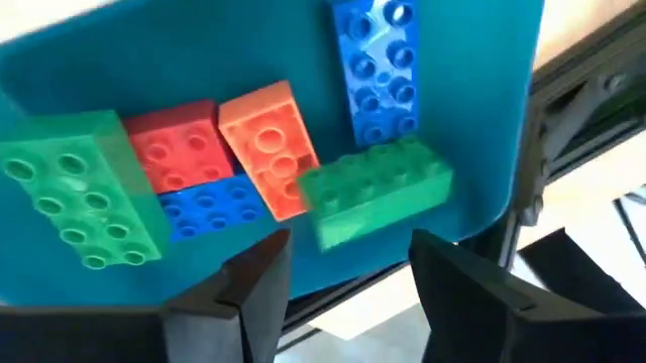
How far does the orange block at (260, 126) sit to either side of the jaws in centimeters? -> left: 3.6 centimeters
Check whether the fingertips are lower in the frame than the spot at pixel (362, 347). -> no
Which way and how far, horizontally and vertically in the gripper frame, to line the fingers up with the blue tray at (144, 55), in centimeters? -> left: 8.1 centimeters, then up: 5.8 centimeters
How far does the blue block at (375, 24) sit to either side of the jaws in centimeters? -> right: 0.8 centimeters
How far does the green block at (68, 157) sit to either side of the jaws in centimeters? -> left: 10.0 centimeters
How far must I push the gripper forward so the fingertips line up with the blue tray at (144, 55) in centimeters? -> 4.1 centimeters
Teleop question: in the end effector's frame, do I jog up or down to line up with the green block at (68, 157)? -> up
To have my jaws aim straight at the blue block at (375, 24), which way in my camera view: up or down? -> up
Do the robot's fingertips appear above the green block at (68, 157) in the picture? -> no
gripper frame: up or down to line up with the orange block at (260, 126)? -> up
